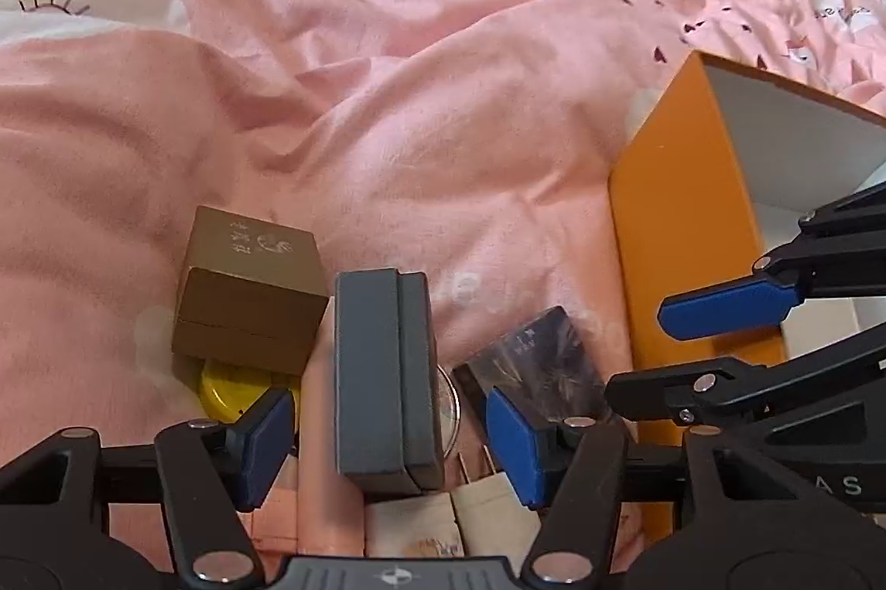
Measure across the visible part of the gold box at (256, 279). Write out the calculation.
Physical span ≈ 6.6 cm
Edges: (238, 367), (268, 223)
Span in pixels = √((268 − 238)² + (367 − 223)²) = 147 px
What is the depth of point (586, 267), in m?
0.302
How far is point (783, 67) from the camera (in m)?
0.436
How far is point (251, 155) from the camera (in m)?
0.319
